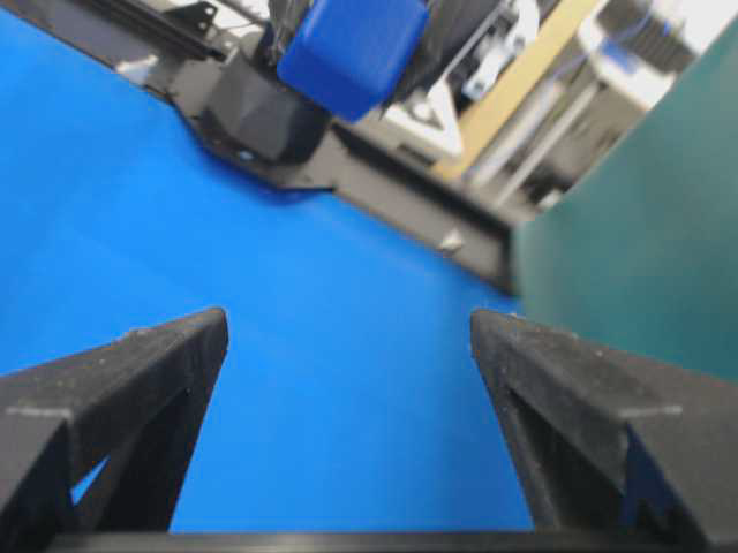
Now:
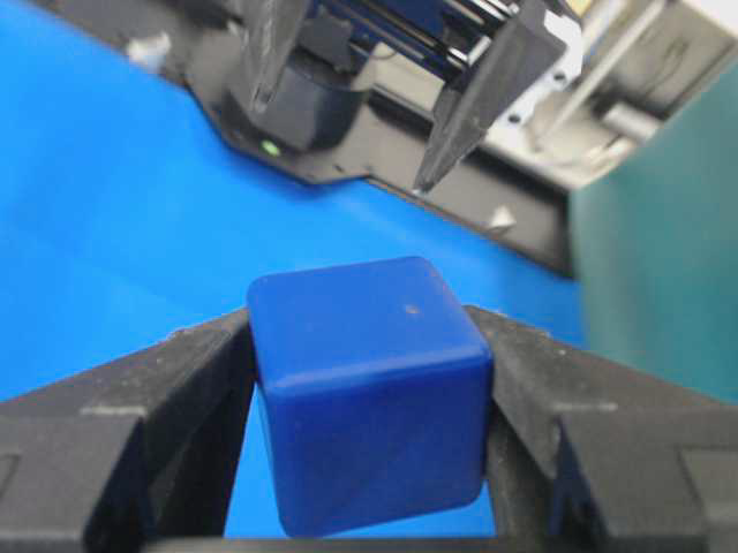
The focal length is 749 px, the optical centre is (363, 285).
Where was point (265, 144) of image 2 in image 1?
[239, 151]
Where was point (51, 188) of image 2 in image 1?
[43, 166]
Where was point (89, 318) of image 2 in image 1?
[76, 277]
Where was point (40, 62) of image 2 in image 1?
[37, 63]
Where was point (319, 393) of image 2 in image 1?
moved
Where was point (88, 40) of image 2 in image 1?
[80, 52]
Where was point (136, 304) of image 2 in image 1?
[121, 271]
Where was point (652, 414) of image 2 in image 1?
on the gripper
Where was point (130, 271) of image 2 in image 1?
[116, 243]
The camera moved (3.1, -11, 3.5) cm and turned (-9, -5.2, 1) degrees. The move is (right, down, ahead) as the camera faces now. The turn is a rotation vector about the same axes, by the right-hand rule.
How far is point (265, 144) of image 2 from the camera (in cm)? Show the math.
In image 1: (239, 151)
Lens distortion: small
Corrected for the turn = (239, 151) rotated by (9, 5.2, -1) degrees = (301, 29)
Disparity in y = 29 − 144 = -115 px
Pixels from centre = 29 − 285 = -256 px
Depth = (focal length × move down − pixels from centre × move ahead) / disparity = (749 × (-11) − (-256) × 3.5) / (-115) = (-8239 − (-896)) / (-115) = -7343 / (-115) = 63.9 cm
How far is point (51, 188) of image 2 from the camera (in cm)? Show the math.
In image 1: (43, 166)
Lens distortion: small
Corrected for the turn = (43, 166) rotated by (9, 5.2, -1) degrees = (108, 53)
Disparity in y = 53 − 188 = -135 px
Pixels from centre = 53 − 285 = -232 px
Depth = (focal length × move down − pixels from centre × move ahead) / disparity = (749 × (-11) − (-232) × 3.5) / (-135) = (-8239 − (-812)) / (-135) = -7427 / (-135) = 55.0 cm
